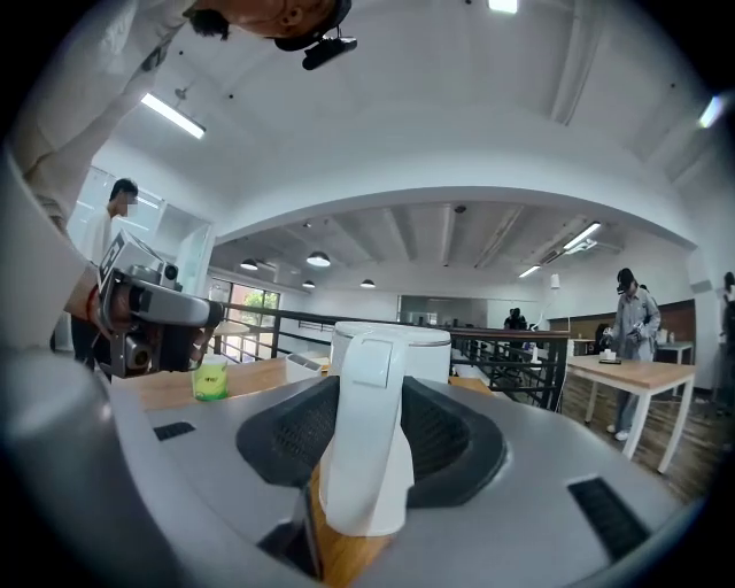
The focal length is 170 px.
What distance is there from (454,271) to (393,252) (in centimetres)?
253.3

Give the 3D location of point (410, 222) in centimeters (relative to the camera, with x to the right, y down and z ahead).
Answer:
(114.5, -196.9, 449.0)

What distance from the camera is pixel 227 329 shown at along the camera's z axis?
4.626 feet

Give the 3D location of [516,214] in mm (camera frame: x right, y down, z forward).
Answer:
(3247, -1767, 2963)

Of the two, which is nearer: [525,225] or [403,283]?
[525,225]

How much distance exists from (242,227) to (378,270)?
563.3cm

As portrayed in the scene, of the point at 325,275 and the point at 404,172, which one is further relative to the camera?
the point at 325,275

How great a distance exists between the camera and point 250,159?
8.006 ft

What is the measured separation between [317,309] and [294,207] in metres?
6.535

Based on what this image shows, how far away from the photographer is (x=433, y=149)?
144.1cm

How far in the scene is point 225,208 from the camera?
8.693ft

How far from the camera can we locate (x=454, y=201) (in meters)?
1.471

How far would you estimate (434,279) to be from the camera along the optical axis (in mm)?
6638

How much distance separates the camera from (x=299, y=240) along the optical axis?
5.449 m

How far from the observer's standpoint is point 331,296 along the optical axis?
7856 millimetres

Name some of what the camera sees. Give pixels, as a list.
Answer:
- kettle handle (365,436)

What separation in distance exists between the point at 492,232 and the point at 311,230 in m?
5.328

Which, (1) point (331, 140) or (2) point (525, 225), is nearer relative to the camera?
(1) point (331, 140)
